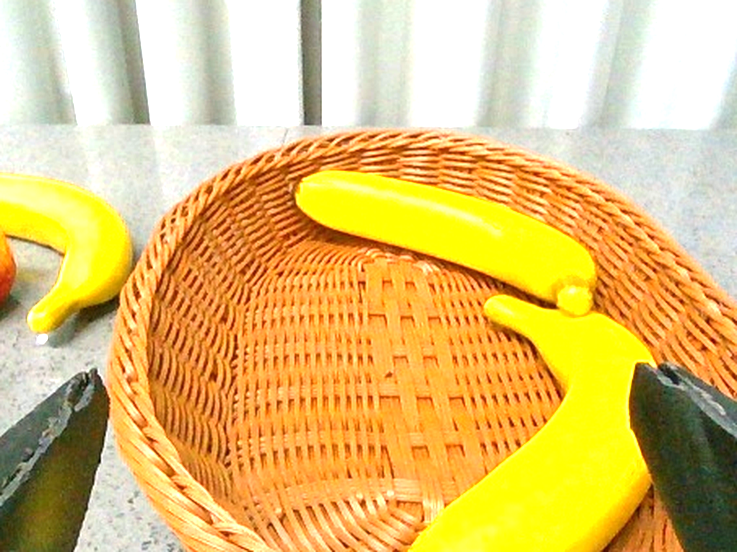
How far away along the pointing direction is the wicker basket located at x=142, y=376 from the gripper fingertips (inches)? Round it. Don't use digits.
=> Four inches
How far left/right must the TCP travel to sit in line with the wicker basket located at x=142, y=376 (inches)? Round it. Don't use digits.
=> Left: three inches
